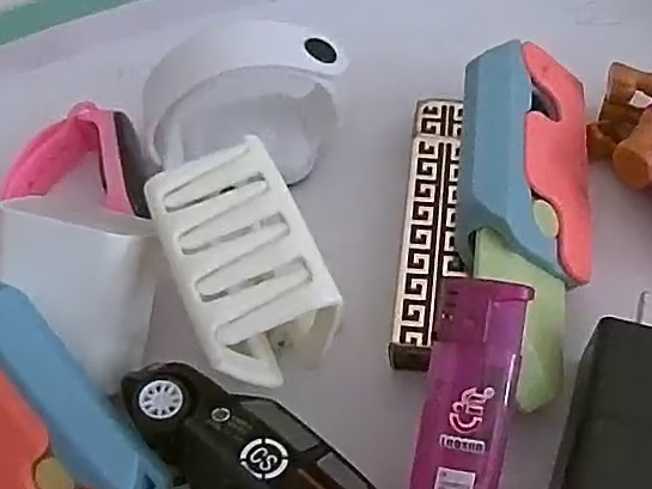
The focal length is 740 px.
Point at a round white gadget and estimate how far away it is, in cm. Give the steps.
Pixel: (251, 87)
Endpoints: (144, 84), (337, 109)
Size in the image = √((337 − 144)² + (109 − 84)²) = 195 px
Actual size ≈ 5.5 cm
Depth = focal length × actual size ÷ size in the image = 740 × 5.5 ÷ 195 = 20.9 cm
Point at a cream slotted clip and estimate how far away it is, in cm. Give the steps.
Pixel: (239, 249)
Endpoints: (181, 298), (311, 235)
Size in the image = √((311 − 181)² + (298 − 235)²) = 144 px
Actual size ≈ 3.1 cm
Depth = focal length × actual size ÷ size in the image = 740 × 3.1 ÷ 144 = 15.9 cm
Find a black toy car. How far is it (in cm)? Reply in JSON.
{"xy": [257, 482], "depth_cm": 15.3}
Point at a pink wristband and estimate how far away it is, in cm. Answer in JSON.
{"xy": [66, 159], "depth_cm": 22.8}
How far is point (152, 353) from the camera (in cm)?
20.1
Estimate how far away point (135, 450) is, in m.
0.161
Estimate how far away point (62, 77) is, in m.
0.254
